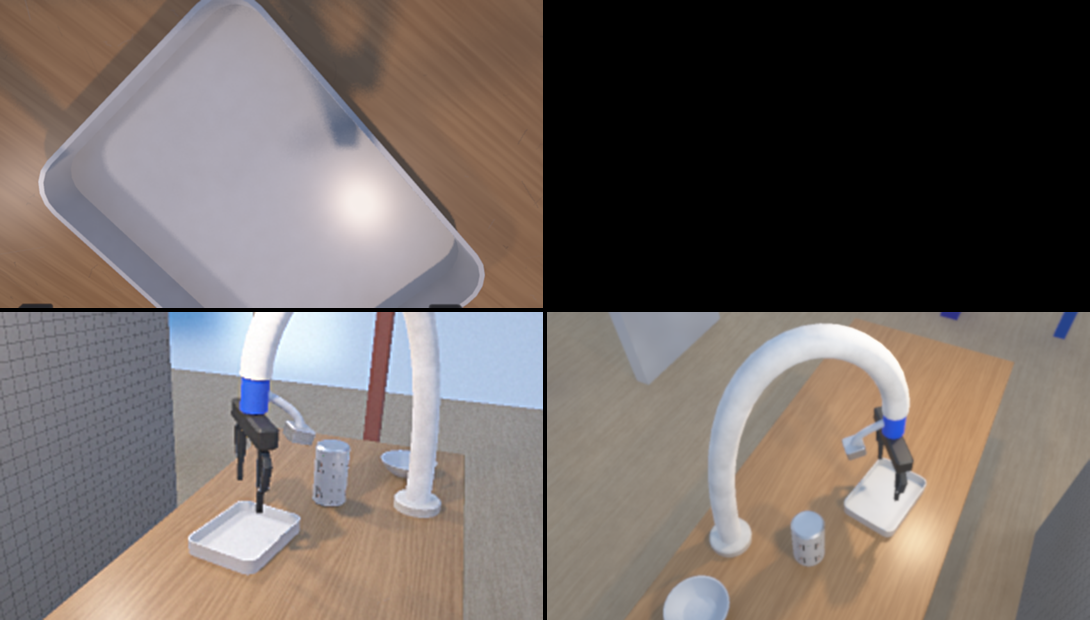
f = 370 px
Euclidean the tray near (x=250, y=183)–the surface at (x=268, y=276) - 5.3 cm
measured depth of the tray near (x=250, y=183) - 18.6 cm
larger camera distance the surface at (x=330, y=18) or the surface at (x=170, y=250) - The surface at (x=170, y=250)
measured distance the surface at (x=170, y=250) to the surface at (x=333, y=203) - 8.9 cm
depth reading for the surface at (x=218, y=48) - 17.0 cm
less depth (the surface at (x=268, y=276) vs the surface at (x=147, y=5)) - The surface at (x=147, y=5)
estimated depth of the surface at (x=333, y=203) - 18.7 cm
